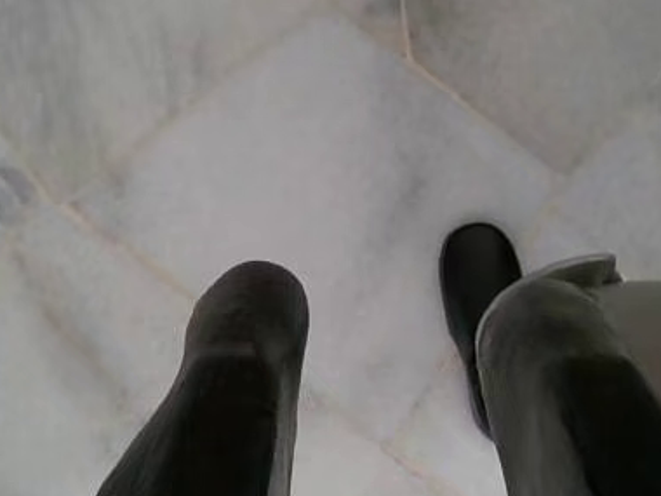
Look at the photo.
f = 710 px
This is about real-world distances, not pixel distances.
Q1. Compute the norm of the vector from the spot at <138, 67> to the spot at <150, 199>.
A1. Estimated: 12 cm.

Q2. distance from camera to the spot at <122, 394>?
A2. The depth is 68 cm.

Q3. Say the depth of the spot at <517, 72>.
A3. The depth is 61 cm.

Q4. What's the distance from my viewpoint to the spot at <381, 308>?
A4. Close to 64 cm.

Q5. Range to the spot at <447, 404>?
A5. About 63 cm from the camera.

